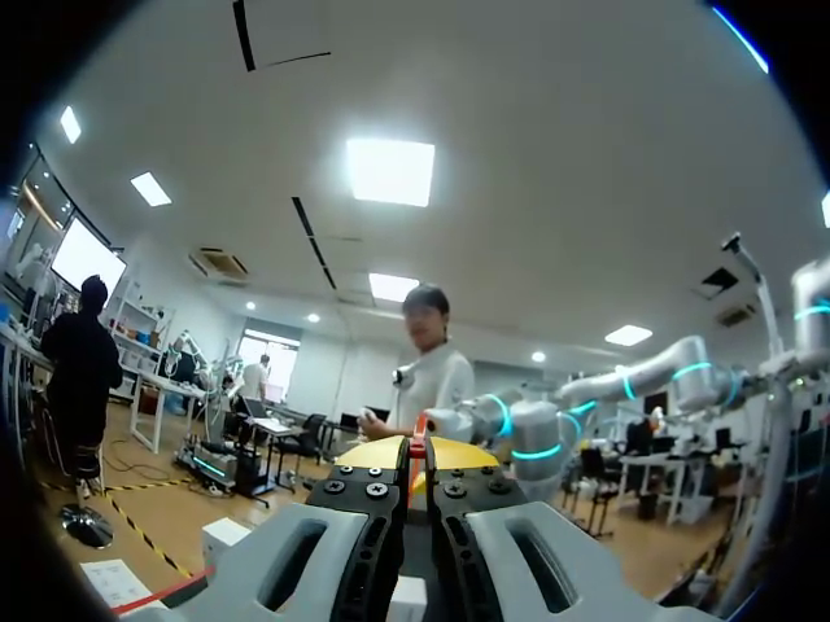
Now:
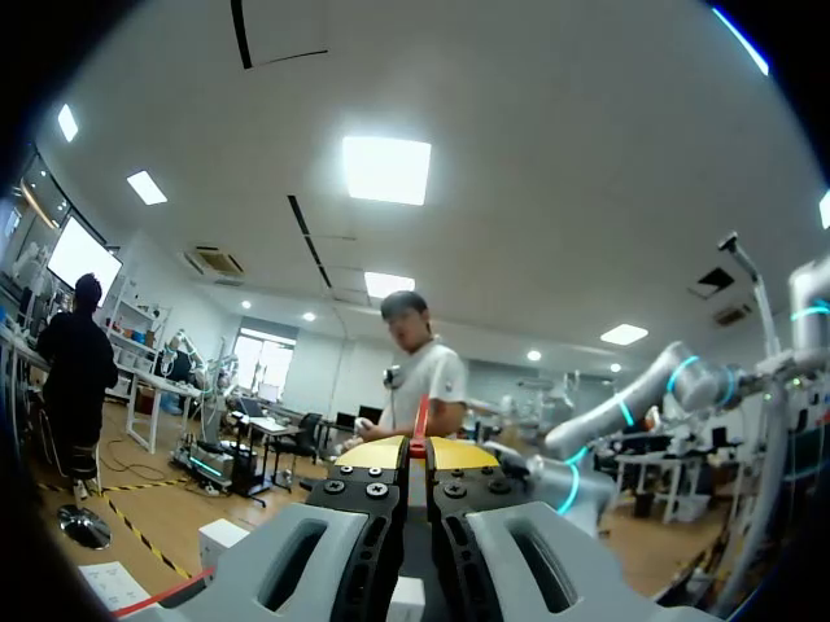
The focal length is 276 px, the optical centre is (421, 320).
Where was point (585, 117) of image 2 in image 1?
[588, 117]
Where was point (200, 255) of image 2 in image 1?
[204, 257]
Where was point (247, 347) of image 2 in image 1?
[251, 349]
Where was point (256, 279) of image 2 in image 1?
[260, 280]
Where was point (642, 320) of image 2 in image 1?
[646, 321]
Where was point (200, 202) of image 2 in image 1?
[204, 204]
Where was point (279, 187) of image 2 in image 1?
[282, 189]
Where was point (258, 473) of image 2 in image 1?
[262, 474]
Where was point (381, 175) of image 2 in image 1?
[385, 177]
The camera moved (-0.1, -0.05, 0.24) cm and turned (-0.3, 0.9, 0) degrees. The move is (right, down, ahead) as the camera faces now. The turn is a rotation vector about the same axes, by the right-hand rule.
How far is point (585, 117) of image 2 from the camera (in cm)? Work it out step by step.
In image 1: (588, 117)
Lens distortion: too large to triangulate
Depth by eye ≈ 105.6 cm
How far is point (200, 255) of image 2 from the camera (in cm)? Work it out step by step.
In image 1: (204, 257)
Lens distortion: too large to triangulate
Depth by eye ≈ 301.0 cm
